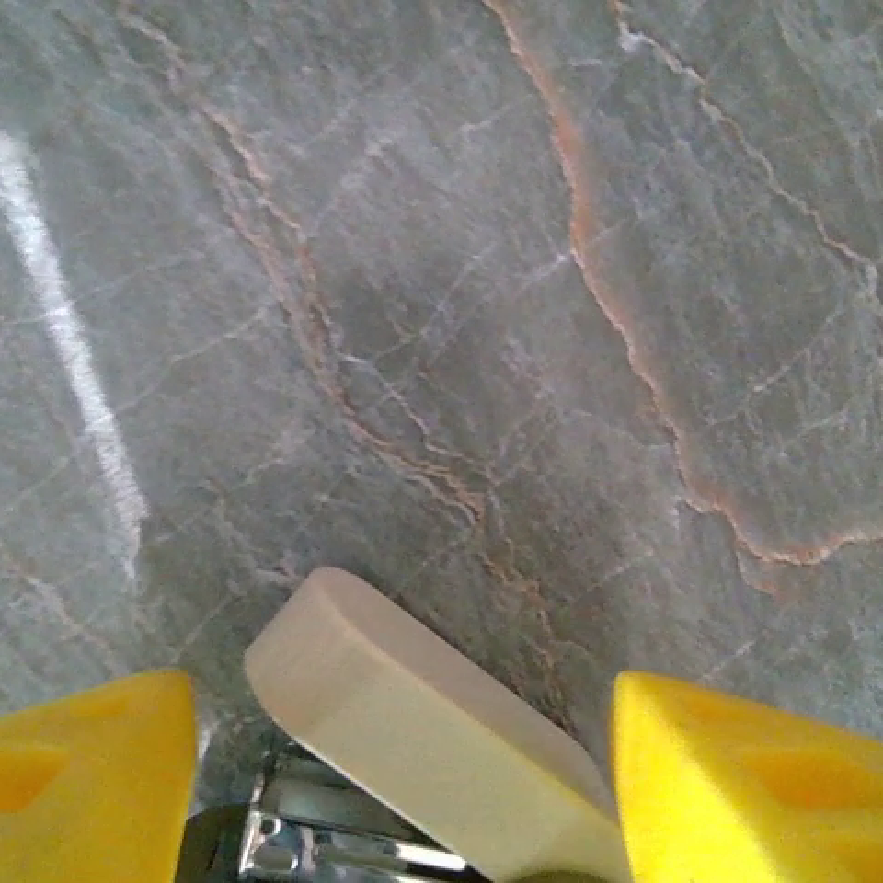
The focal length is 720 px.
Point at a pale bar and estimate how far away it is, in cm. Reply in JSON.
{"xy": [431, 738], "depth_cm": 9.5}
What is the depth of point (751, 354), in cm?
10.8
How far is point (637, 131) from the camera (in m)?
0.103
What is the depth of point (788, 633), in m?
0.113
